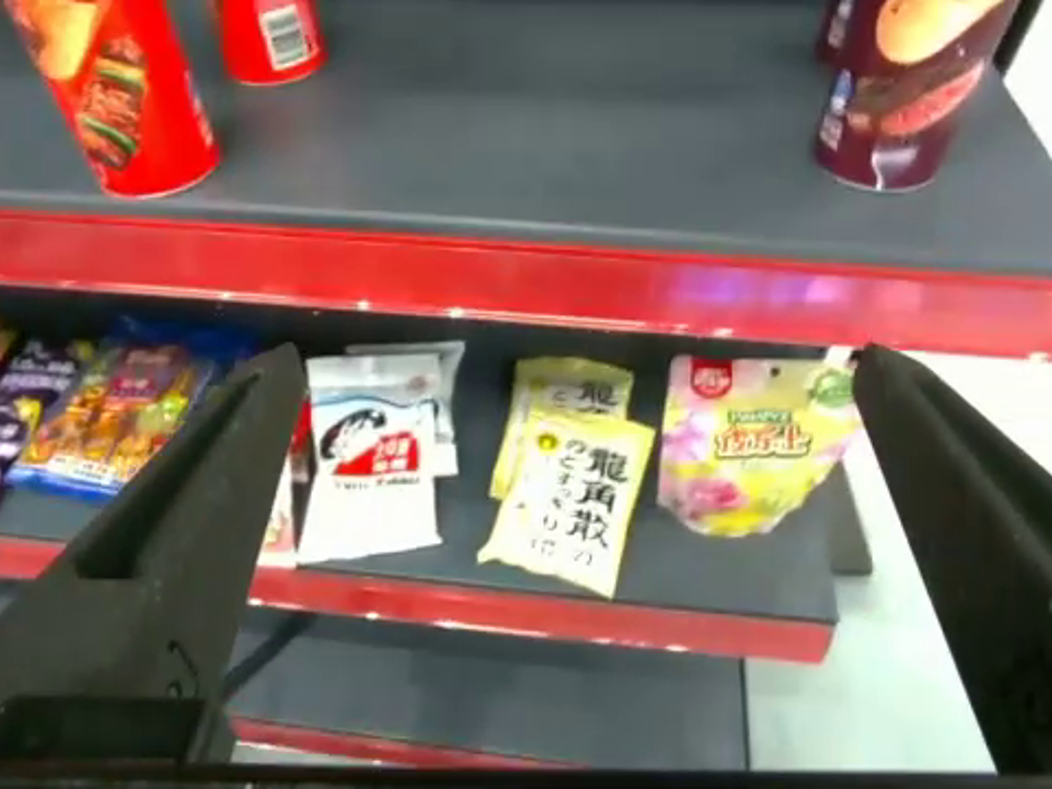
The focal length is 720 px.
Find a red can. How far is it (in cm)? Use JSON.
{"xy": [106, 47], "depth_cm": 31.9}
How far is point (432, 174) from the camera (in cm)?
38.9
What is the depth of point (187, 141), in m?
0.369
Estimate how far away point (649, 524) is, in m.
0.750
